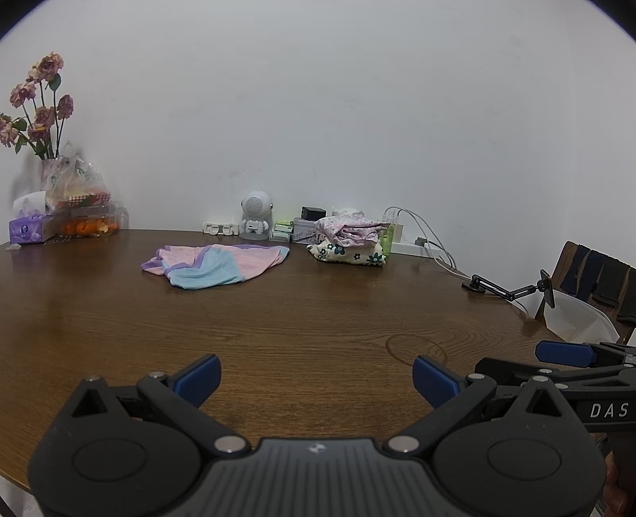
> Judging from the image, how far is point (167, 71) from the brown wooden table at (318, 318)?
About 83.5 cm, straight-line.
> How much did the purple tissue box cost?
I can't tell its price from this photo.
> Checking: how far is point (332, 231) from point (130, 426)?
That's roughly 56.4 cm.
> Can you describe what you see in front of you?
I see a brown wooden table against a white wall, with a pink and blue cloth, folded fabric, a vase of flowers, a purple tissue box and some small items along its far side, and my gripper in the foreground.
